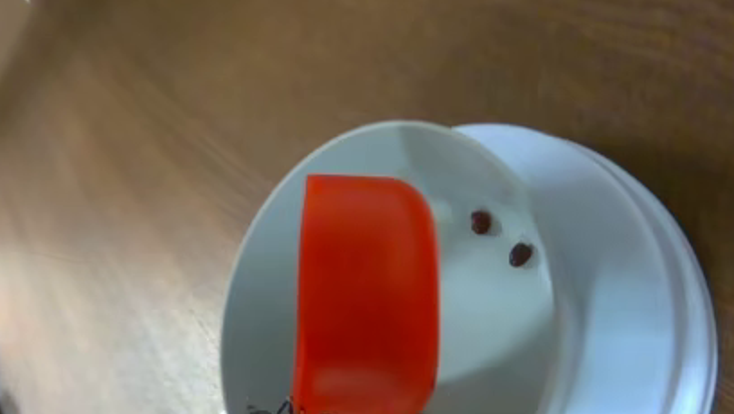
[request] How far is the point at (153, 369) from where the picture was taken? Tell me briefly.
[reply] About 36.8 centimeters from the camera.
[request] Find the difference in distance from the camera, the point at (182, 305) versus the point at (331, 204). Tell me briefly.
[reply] Approximately 25.2 centimeters.
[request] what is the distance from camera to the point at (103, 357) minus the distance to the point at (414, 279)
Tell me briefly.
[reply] By about 30.3 centimeters.
